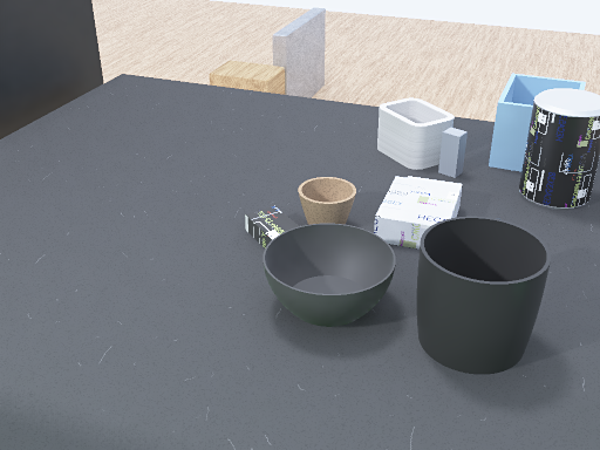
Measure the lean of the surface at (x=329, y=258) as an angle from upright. About 31°.
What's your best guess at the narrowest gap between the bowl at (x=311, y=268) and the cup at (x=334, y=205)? About 4.8 centimetres.
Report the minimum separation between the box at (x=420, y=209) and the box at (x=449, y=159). About 6.9 centimetres.
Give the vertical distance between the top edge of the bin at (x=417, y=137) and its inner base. About 4.7 centimetres.
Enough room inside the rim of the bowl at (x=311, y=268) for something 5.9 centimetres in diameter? Yes.
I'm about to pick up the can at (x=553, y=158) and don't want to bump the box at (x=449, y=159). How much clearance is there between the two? About 6.7 centimetres.
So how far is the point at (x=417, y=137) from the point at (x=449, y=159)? About 4.4 centimetres.
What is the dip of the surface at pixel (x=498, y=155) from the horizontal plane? About 90°.
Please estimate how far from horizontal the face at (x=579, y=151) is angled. About 90°.
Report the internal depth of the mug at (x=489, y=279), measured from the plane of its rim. About 8.4 centimetres.
